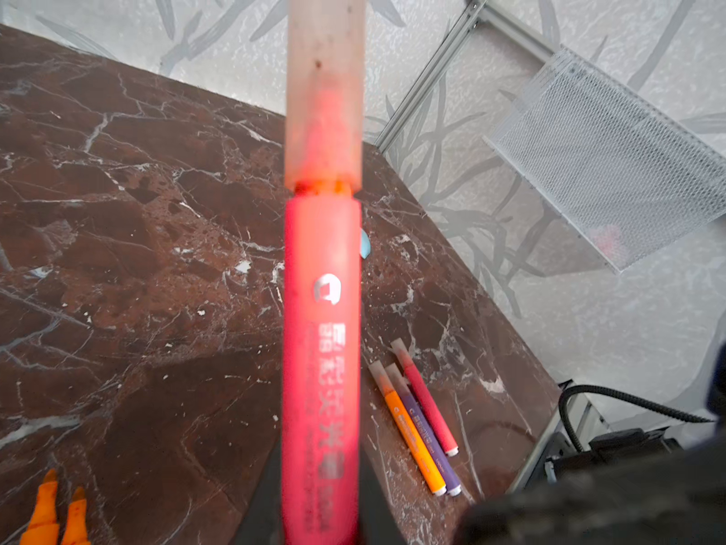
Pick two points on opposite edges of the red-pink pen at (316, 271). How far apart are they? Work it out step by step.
Physical span ≈ 1.4 cm
Edges: (284, 271), (360, 272)
Apparent span = √((360 - 284)² + (272 - 271)²) = 76 px
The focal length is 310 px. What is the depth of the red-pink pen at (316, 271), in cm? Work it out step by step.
Depth = focal length · physical span / apparent span = 310 · 1.4 / 76 = 5.7 cm
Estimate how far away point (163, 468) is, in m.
0.21
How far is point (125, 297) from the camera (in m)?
0.26
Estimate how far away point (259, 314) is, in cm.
32.6
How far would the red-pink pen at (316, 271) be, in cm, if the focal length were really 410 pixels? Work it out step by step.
Depth = focal length · physical span / apparent span = 410 · 1.4 / 76 = 7.6 cm
